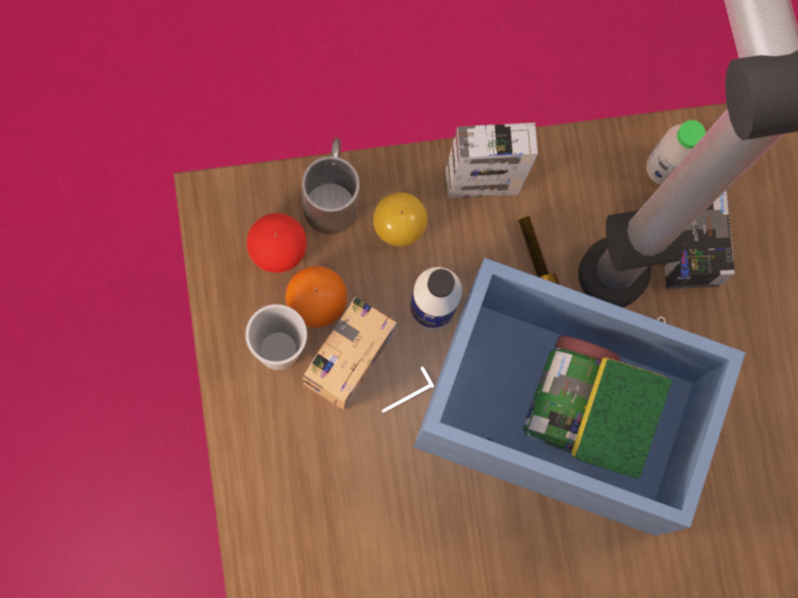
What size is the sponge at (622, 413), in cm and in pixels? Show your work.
Physical size: about 11.4 cm
Edges: (604, 468), (638, 367)
Apparent size = sqrt((638 - 604)^2 + (468 - 367)^2) = 107 px
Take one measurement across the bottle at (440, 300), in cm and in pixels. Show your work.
Physical size: about 5.2 cm
Edges: (413, 290), (457, 307)
Apparent size = sqrt((457 - 413)^2 + (307 - 290)^2) = 47 px
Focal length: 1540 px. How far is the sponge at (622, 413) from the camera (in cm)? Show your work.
Depth = focal length * physical size / apparent size = 1540 * 11.4 / 107 = 164.1 cm
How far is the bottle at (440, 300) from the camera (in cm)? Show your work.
Depth = focal length * physical size / apparent size = 1540 * 5.2 / 47 = 170.4 cm
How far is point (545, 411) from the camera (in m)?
1.692
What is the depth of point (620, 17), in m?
2.872
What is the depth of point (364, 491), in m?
1.788
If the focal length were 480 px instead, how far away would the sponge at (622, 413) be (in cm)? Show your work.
Depth = focal length * physical size / apparent size = 480 * 11.4 / 107 = 51.1 cm
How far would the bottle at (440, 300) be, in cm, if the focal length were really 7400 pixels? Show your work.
Depth = focal length * physical size / apparent size = 7400 * 5.2 / 47 = 818.7 cm
